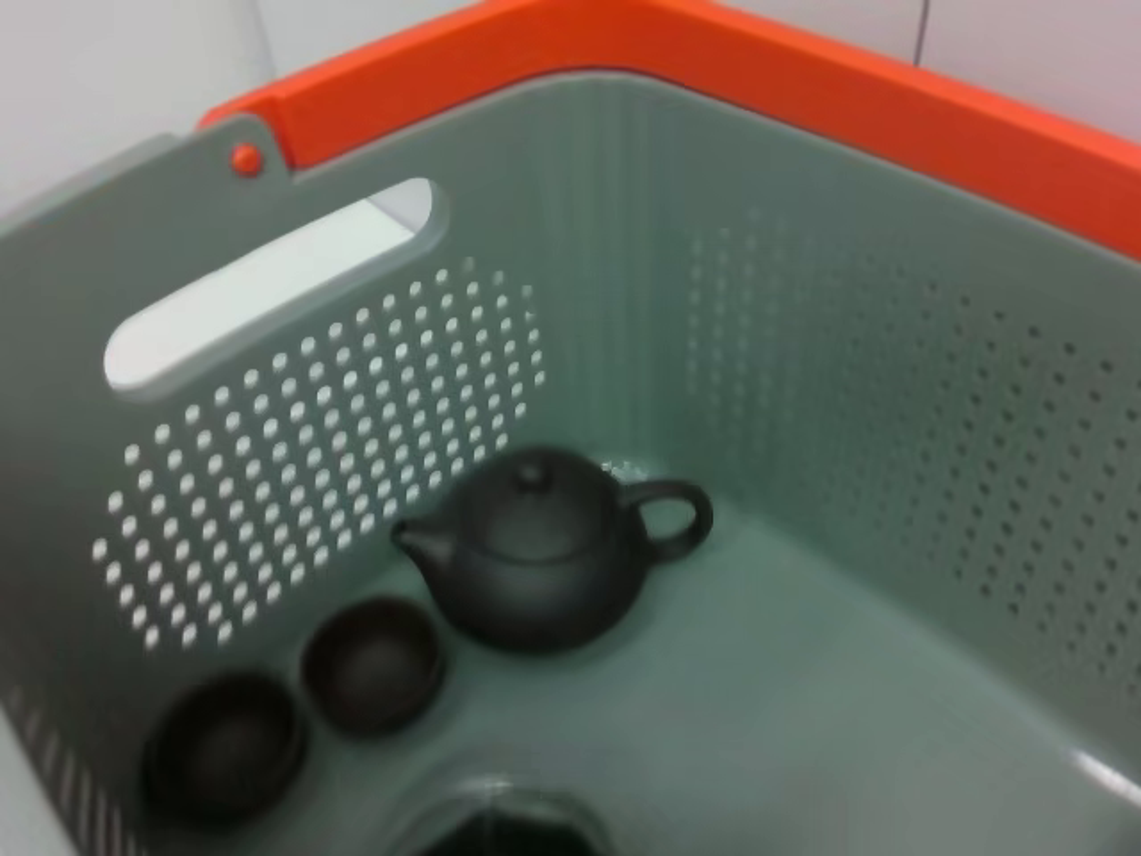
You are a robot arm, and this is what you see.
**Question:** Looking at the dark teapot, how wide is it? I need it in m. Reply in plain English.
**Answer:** Around 0.089m, I'd say.

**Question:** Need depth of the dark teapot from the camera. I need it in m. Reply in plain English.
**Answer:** Its depth is about 0.391m.

